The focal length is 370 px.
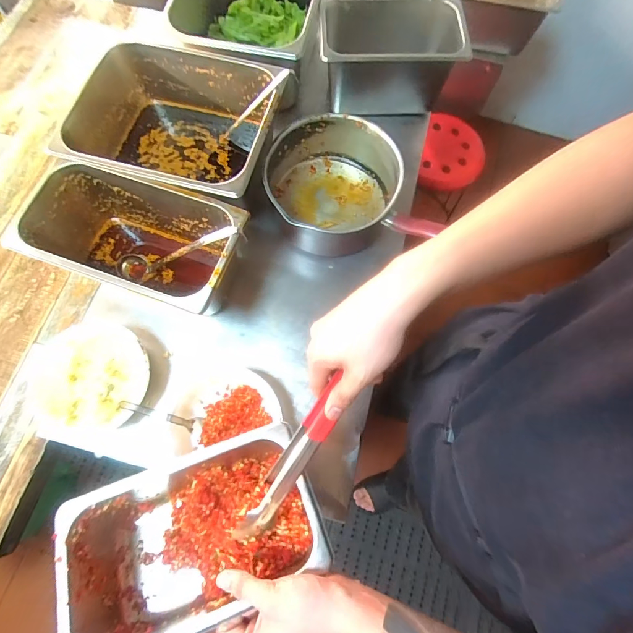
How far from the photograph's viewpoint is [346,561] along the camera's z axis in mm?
1276

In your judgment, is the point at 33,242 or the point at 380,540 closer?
the point at 33,242

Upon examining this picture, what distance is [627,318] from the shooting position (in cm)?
22.7

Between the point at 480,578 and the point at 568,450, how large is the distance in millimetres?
267

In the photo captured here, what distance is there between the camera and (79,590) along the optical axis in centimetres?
37.7

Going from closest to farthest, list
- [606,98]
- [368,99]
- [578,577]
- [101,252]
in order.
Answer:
[578,577]
[101,252]
[368,99]
[606,98]

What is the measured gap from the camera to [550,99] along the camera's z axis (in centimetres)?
185.0

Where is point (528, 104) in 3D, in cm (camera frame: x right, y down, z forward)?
(107.1, -107.1, 187.9)

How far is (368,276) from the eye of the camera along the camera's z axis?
0.69 metres

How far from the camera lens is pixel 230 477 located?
480 millimetres

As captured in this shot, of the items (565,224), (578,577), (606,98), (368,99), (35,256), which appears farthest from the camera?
(606,98)

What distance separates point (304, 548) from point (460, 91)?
138.8 cm

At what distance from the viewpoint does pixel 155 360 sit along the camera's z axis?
62.6 cm

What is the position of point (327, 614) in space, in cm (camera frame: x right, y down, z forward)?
(1.0, 26.3, 32.7)

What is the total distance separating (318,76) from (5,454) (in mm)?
979

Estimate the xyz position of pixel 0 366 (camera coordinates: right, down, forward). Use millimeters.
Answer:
(-569, 90, 669)

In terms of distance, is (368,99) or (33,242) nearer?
(33,242)

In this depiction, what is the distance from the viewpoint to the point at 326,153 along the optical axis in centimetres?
73.9

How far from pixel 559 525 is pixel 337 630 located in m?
0.21

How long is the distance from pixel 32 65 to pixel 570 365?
1253 millimetres

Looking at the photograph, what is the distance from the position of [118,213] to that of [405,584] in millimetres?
1440

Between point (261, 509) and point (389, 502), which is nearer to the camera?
point (261, 509)

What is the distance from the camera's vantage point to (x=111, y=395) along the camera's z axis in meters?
0.58
